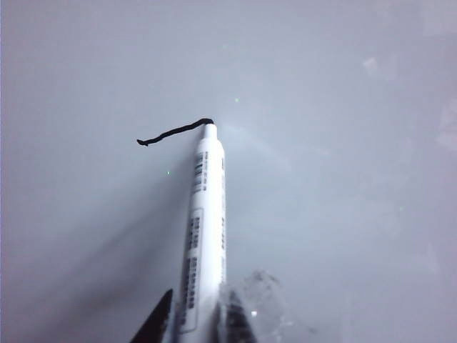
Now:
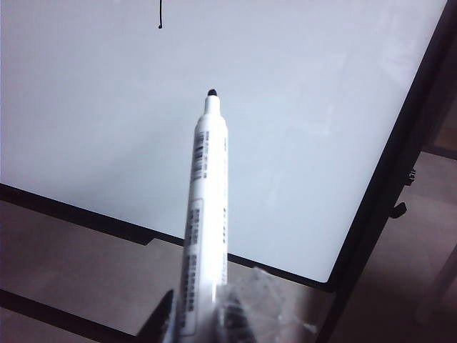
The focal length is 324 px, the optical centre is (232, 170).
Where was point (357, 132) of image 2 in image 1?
out of view
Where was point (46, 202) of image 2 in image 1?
out of view
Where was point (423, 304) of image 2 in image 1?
out of view
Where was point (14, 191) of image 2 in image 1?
out of view
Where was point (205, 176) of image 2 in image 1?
moved
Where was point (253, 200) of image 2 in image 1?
out of view
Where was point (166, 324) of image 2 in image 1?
on the gripper
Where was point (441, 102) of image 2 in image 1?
out of view
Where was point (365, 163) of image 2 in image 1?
out of view
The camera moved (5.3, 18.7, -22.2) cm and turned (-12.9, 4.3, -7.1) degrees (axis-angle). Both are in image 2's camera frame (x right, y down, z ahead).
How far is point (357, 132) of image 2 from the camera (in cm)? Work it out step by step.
In image 1: out of view, so can't triangulate
Estimated depth ≈ 41.8 cm
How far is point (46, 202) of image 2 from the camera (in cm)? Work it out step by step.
In image 1: out of view, so can't triangulate
Estimated depth ≈ 60.1 cm
